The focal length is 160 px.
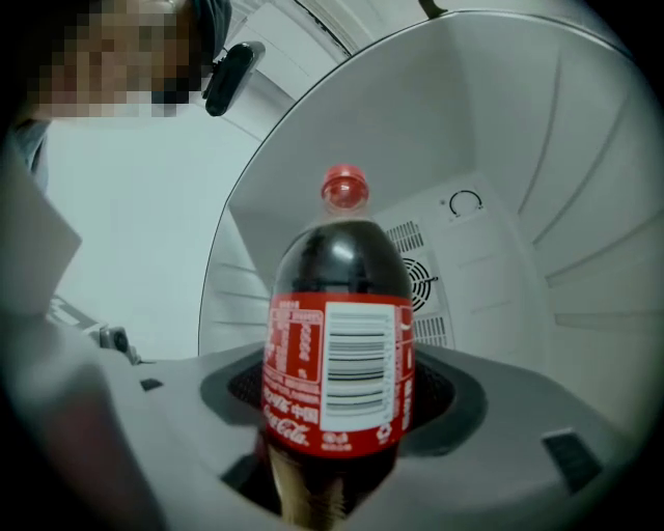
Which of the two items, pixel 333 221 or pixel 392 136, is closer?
pixel 333 221

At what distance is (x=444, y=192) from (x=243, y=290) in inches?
13.33

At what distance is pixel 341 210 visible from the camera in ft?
0.30

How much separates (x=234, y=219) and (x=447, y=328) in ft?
1.15

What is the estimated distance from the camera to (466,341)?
148 mm

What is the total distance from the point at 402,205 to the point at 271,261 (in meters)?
0.24

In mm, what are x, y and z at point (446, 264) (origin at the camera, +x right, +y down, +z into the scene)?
(149, 1, 185)

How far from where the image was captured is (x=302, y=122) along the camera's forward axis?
12.9 cm

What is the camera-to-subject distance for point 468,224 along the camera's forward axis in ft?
0.57

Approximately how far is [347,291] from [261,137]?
1.31 meters

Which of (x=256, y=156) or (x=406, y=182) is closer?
(x=256, y=156)

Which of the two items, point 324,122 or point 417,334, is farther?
point 417,334

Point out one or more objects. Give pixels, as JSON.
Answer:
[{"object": "bottle", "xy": [341, 353]}]

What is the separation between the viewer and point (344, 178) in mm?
98

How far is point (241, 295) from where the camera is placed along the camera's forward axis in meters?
0.20

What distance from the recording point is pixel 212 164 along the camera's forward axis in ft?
1.81

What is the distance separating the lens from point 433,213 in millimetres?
210

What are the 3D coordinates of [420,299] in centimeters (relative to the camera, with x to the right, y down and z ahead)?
(11.6, 4.8, 19.7)
